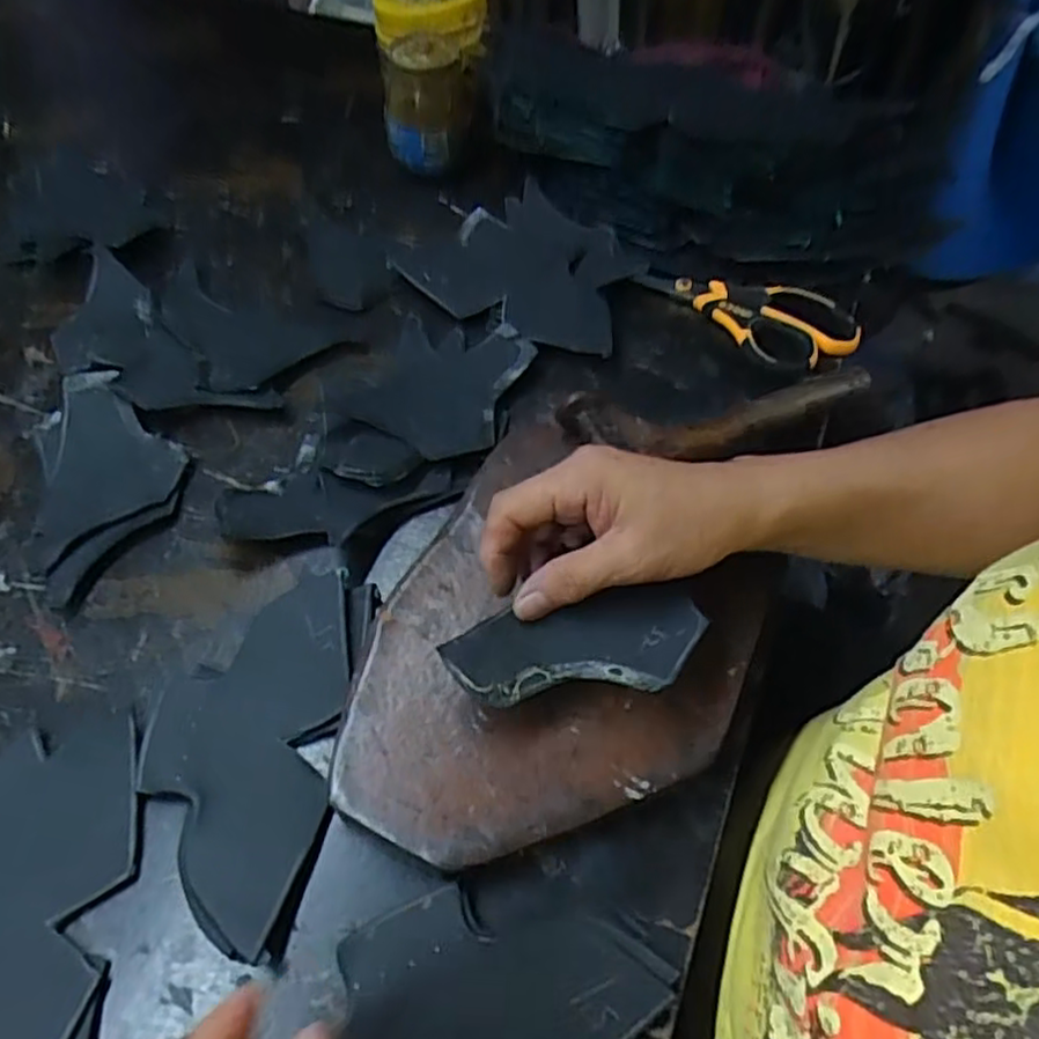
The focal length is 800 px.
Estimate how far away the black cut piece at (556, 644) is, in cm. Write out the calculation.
Edges: (437, 653), (708, 624)
True size parallel to the image plane ≈ 12.4 cm
Size in pixels = √((708 − 437)² + (653 − 624)²) = 273 px
Depth = focal length × true size ÷ size in pixels = 800 × 12.4 ÷ 273 = 36.3 cm
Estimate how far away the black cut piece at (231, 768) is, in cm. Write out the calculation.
Edges: (311, 575), (241, 961)
True size parallel to the image plane ≈ 18.8 cm
Size in pixels = √((311 − 241)² + (961 − 575)²) = 392 px
Depth = focal length × true size ÷ size in pixels = 800 × 18.8 ÷ 392 = 38.4 cm
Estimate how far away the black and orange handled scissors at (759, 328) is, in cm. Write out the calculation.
Edges: (637, 282), (833, 300)
True size parallel to the image plane ≈ 13.5 cm
Size in pixels = √((833 − 637)² + (300 − 282)²) = 197 px
Depth = focal length × true size ÷ size in pixels = 800 × 13.5 ÷ 197 = 54.8 cm
